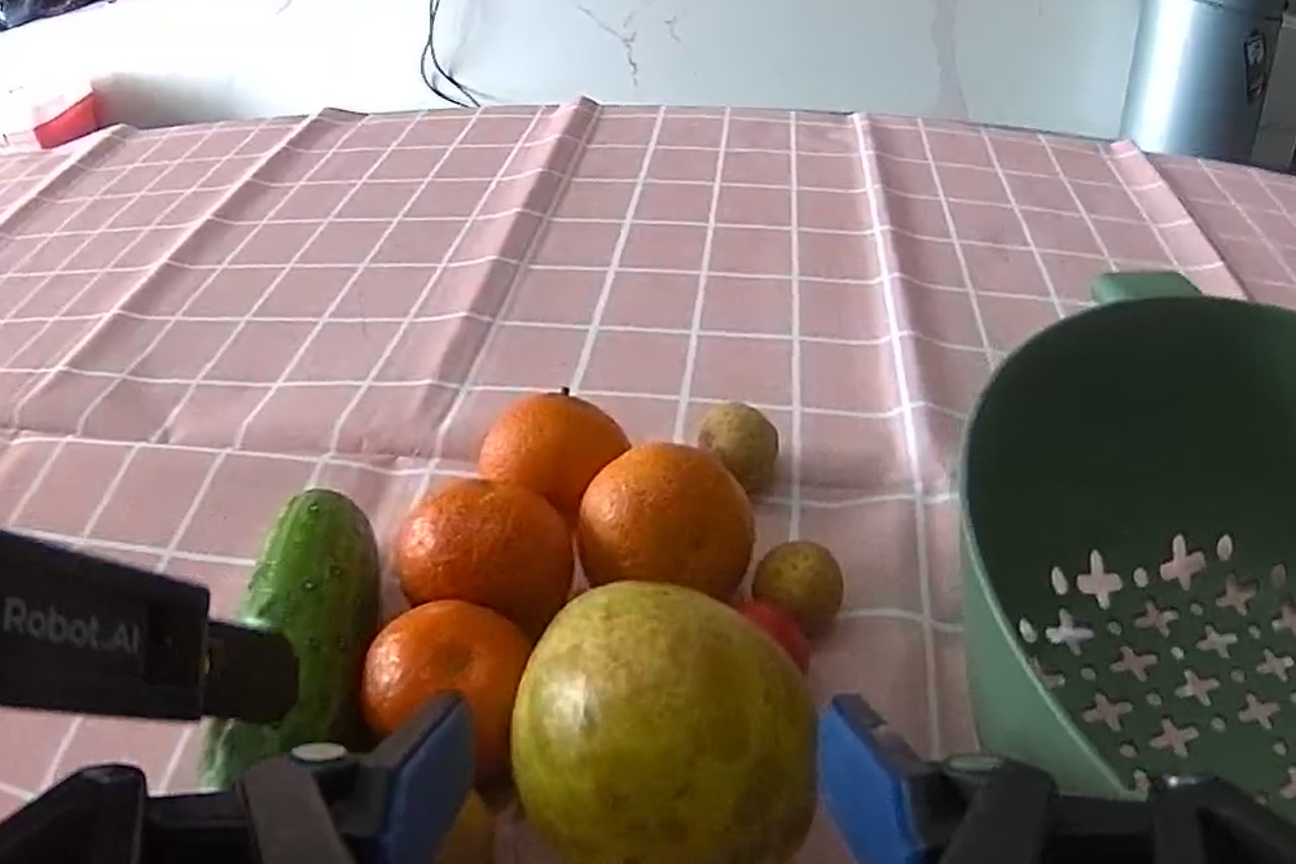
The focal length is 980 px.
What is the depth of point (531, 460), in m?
0.27
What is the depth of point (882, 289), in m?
0.39
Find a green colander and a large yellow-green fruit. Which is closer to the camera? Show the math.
Green colander: at (1257, 553), depth: about 26.1 cm
Large yellow-green fruit: at (660, 718), depth: about 17.3 cm
Comparison: 17.3 < 26.1
Closer to the camera: large yellow-green fruit
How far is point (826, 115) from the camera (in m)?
0.55
